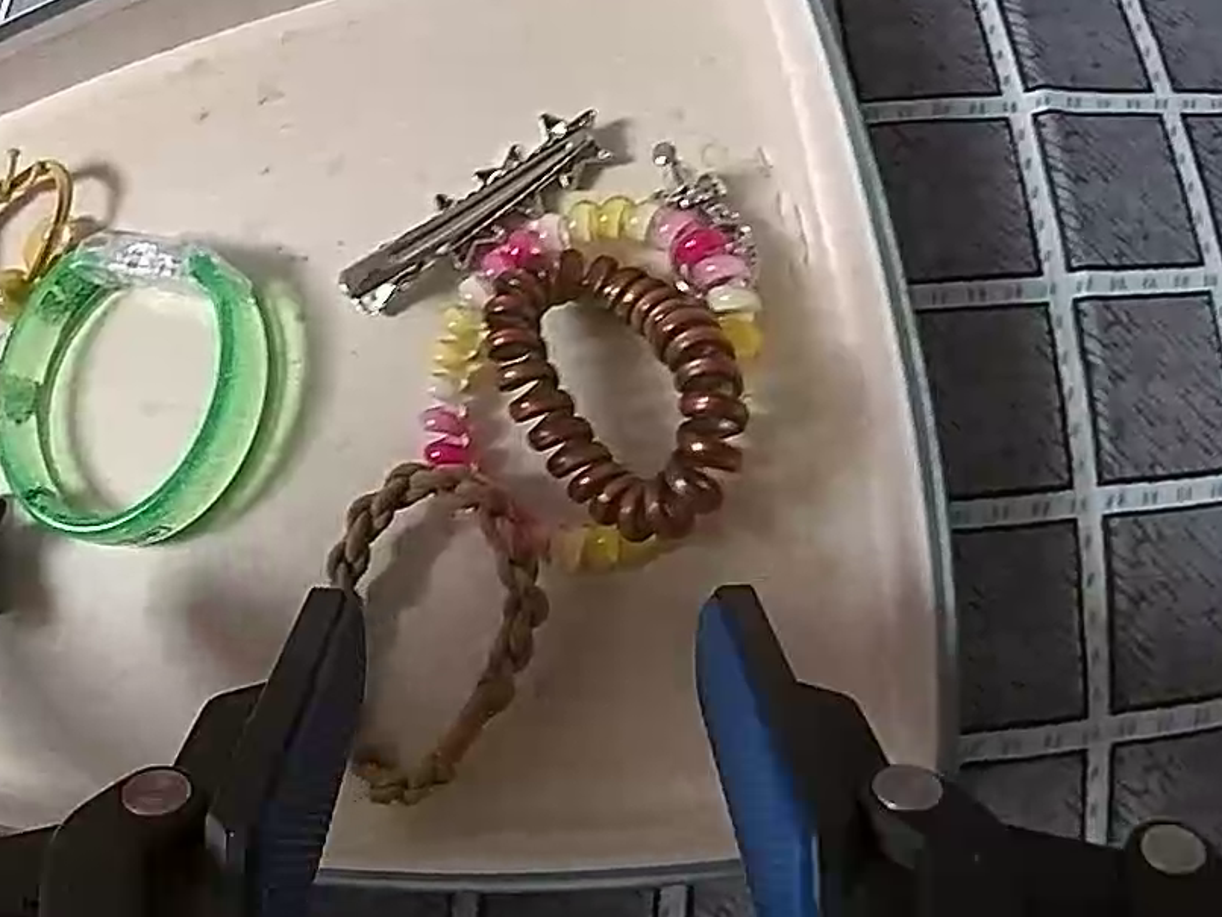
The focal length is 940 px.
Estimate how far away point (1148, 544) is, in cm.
14.3
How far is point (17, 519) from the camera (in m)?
0.206
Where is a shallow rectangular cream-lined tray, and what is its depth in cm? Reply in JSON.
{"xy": [276, 94], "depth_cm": 22.4}
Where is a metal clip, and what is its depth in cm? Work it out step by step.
Location: (513, 190)
Edges: (354, 300), (595, 126)
Size in the image = √((595 - 354)² + (300 - 126)²) = 297 px
Actual size ≈ 6.1 cm
Depth = focal length · actual size / size in the image = 940 · 6.1 / 297 = 19.3 cm
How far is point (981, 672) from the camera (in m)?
0.146
